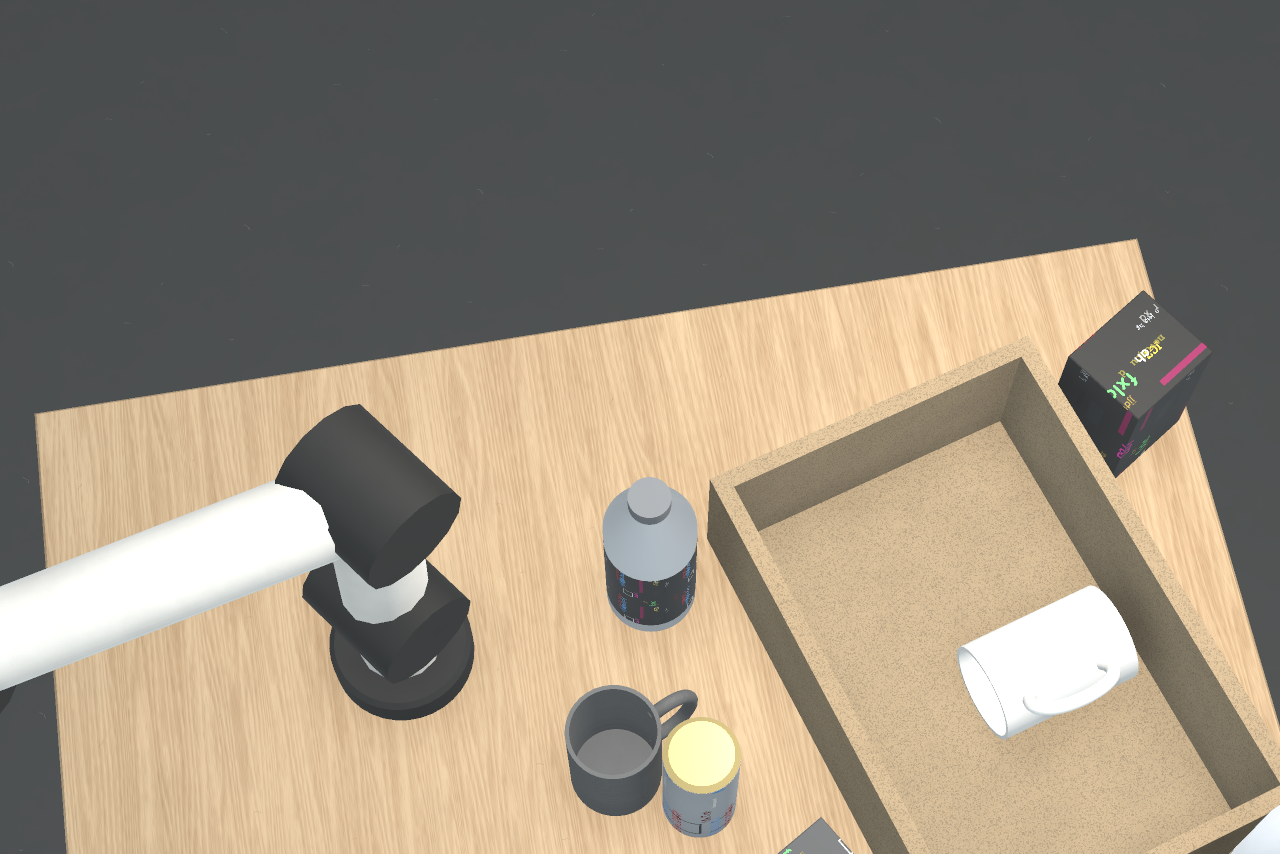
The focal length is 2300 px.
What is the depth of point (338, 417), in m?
1.429
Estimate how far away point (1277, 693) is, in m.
2.357
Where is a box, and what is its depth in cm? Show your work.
Pixel: (1133, 379)
Endpoints: (1083, 425), (1187, 329)
Apparent span = √((1187 - 1083)² + (425 - 329)²) = 142 px
True span ≈ 10.4 cm
Distance from the camera = focal length × true span / apparent span = 2300 × 10.4 / 142 = 168.5 cm
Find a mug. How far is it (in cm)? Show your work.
Pixel: (1048, 662)
Endpoints: (972, 699), (1125, 627)
Apparent span = √((1125 - 972)² + (699 - 627)²) = 169 px
True span ≈ 12.8 cm
Distance from the camera = focal length × true span / apparent span = 2300 × 12.8 / 169 = 174.2 cm
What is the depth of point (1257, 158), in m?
2.608
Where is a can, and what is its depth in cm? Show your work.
Pixel: (700, 776)
Endpoints: (663, 777), (738, 777)
Apparent span = 738 - 663 = 75 px
True span ≈ 5.0 cm
Distance from the camera = focal length × true span / apparent span = 2300 × 5.0 / 75 = 153.3 cm
